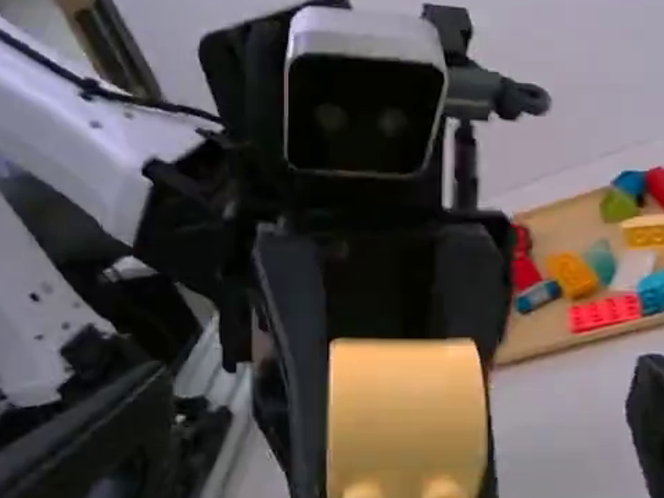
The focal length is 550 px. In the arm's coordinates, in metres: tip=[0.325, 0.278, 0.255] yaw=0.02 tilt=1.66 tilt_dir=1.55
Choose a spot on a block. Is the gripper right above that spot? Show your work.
Block: at (409, 412)
Spot straight below the gripper: (432, 445)
Error right in the picture ≈ -0.003 m
Error up in the picture ≈ 0.006 m
Picture right, in the arm's axes = (cos(yaw), sin(yaw)) = (cos(0.02), sin(0.02)) = (1.000, 0.020)
Picture up, in the arm's axes = (-sin(yaw), cos(yaw)) = (-0.020, 1.000)
Move = error right * picture right + error up * picture up = -0.003 * (1.000, 0.020) + 0.006 * (-0.020, 1.000) = (-0.003, 0.006) m
New position = tip + move = (0.325, 0.278) + (-0.003, 0.006) = (0.322, 0.284) m
Length of the move = sqrt((-0.003)^2 + 0.006^2) = 0.007 m
Lined up (within 0.02 m)? 0.007 < 0.02, so yes
